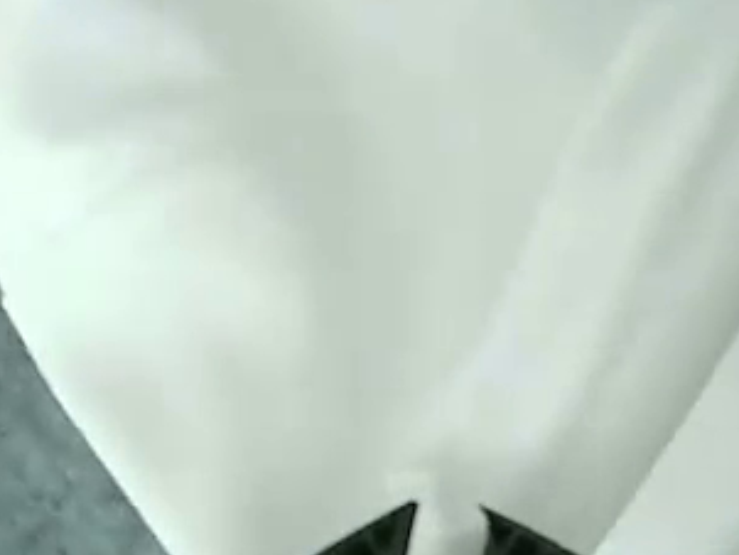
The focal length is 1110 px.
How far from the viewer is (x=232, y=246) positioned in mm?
208

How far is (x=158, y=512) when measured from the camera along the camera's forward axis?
0.216 metres

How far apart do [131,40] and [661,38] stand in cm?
9.3

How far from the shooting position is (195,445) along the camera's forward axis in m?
0.214

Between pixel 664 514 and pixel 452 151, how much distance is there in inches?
3.06

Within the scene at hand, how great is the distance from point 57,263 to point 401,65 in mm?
74

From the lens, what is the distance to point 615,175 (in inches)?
7.59

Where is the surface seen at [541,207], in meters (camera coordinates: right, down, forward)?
(0.031, -0.013, 0.200)

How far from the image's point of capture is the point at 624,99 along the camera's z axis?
0.636 ft

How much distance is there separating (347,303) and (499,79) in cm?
4.9

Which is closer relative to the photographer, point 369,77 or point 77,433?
point 369,77

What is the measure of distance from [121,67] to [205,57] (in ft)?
0.048

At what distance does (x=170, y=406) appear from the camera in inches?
8.42

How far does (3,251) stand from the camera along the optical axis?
0.219m

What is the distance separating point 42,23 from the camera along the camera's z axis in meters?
0.207

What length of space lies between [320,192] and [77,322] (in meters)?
0.052

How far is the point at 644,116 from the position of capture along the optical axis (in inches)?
7.56

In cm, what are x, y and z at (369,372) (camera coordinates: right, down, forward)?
(0.0, 1.8, 20.8)

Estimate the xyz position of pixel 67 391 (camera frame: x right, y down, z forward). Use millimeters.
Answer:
(-57, 22, 220)
